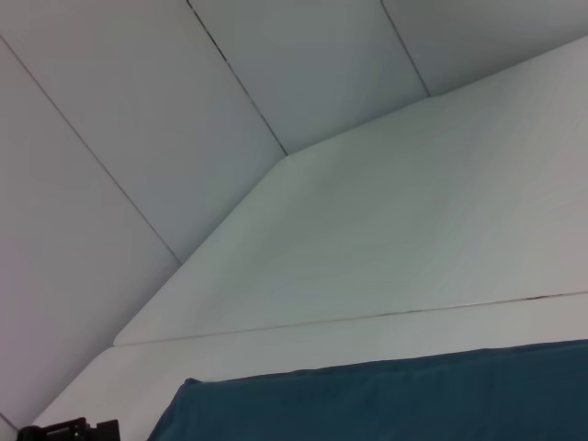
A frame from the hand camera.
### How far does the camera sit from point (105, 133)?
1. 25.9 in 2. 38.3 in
2

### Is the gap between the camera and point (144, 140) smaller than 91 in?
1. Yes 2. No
1

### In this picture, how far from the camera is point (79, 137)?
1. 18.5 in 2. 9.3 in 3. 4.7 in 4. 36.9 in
4

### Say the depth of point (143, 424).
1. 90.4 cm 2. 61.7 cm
2

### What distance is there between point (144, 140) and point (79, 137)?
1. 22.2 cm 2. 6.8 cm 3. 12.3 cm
3

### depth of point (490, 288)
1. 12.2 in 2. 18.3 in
2

